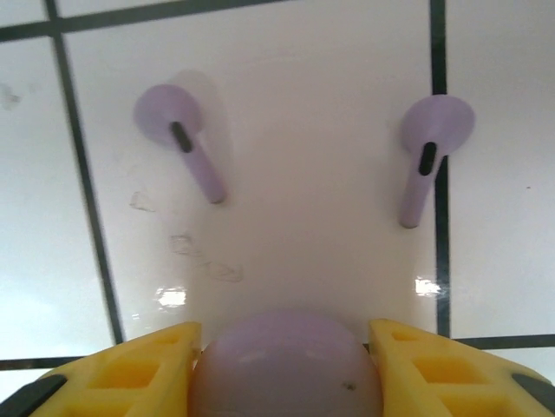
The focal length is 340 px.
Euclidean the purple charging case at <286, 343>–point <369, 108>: 0.063 m
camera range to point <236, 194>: 0.096 m
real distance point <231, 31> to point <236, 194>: 0.042 m
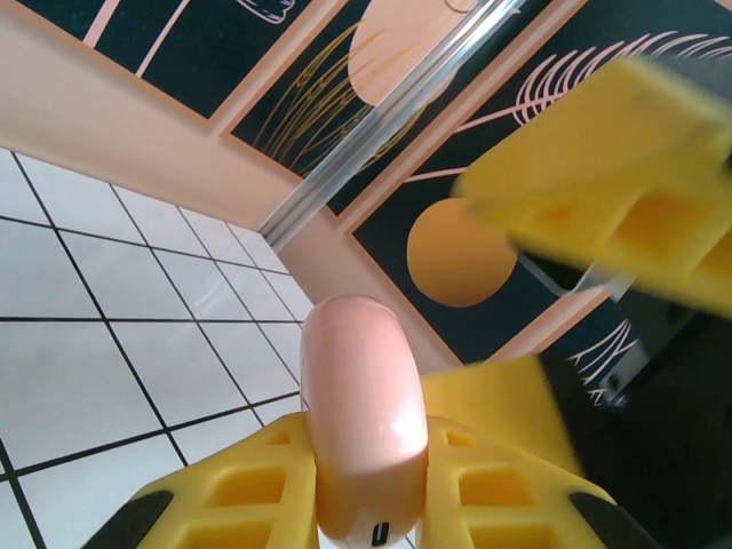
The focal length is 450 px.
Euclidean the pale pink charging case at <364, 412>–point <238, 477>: 0.022 m
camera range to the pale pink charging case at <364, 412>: 0.072 m
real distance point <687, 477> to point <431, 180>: 0.675 m
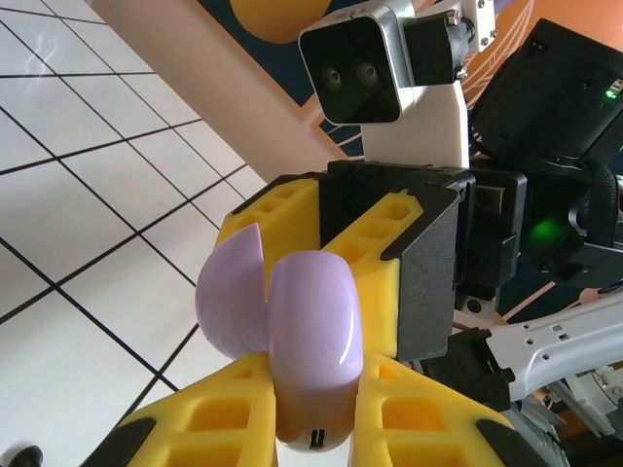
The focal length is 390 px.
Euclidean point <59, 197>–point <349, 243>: 0.313 m
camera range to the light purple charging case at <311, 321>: 0.075 m
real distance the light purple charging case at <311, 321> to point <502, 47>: 0.620 m
